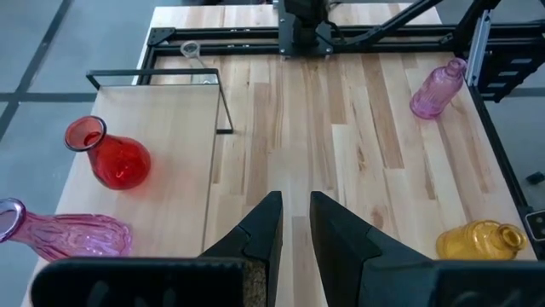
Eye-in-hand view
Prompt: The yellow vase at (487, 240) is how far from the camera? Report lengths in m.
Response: About 0.370 m.

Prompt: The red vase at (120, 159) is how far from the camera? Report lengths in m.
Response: About 0.331 m.

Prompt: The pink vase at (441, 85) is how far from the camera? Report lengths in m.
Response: About 0.511 m.

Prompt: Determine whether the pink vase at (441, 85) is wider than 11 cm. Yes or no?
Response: No.

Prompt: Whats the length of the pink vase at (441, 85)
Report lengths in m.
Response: About 0.133 m.

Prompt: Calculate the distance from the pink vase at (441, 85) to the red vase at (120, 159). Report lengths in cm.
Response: About 54.6 cm.

